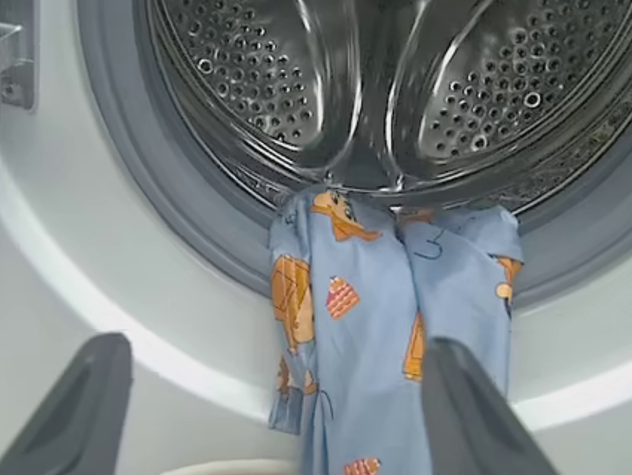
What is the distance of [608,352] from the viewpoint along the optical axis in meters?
0.443

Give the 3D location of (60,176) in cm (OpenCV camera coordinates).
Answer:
(-14.7, -3.4, 41.5)

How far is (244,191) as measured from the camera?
460 mm

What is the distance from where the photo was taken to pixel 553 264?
41.7cm

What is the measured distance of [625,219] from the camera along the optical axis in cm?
40.1

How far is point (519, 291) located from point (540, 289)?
0.012 metres

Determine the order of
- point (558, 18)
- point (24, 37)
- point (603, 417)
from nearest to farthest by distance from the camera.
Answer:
point (24, 37) → point (603, 417) → point (558, 18)

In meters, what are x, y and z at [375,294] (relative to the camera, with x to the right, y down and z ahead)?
(0.034, 0.034, 0.419)

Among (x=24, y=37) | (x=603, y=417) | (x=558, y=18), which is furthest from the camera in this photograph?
(x=558, y=18)

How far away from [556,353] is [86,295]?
293 millimetres

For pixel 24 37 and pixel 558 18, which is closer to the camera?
pixel 24 37

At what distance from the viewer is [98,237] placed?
435 mm

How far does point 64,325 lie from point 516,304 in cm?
27.6

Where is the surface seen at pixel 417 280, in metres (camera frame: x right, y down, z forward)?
(0.058, 0.026, 0.420)

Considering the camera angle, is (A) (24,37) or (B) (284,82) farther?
(B) (284,82)

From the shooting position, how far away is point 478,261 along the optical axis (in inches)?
16.19

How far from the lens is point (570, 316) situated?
0.438 meters

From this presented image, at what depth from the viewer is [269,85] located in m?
0.740

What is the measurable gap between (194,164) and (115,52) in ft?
0.264

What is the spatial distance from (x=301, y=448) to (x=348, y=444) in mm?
43

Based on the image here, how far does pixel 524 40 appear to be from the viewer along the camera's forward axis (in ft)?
2.353

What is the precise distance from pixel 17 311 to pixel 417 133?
45.7 cm
